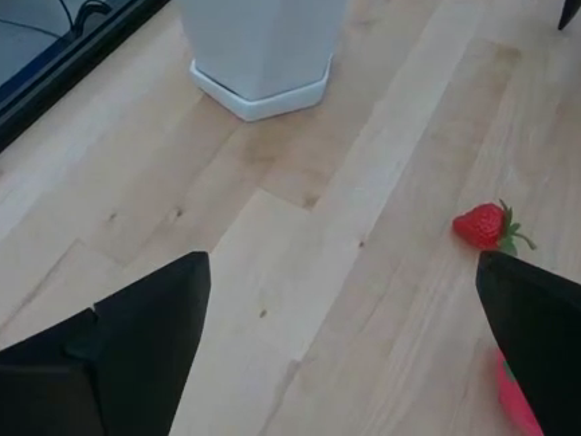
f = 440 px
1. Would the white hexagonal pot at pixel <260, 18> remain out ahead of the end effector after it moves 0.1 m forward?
yes
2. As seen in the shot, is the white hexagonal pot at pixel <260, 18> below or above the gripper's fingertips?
above
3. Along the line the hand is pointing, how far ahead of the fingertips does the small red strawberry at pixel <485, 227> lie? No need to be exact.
around 18 cm
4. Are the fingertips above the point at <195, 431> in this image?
yes
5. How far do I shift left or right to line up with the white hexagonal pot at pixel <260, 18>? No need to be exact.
left by 4 cm
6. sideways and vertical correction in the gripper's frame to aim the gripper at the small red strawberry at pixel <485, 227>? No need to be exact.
right by 11 cm, then down by 7 cm
